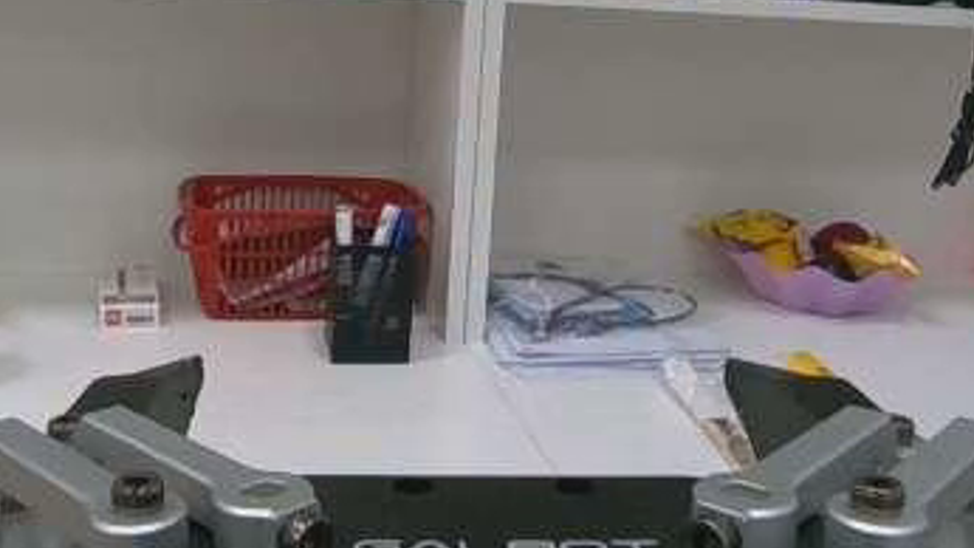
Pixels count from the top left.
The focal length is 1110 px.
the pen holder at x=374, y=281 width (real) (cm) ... 7.3
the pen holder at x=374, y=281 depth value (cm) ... 98.1
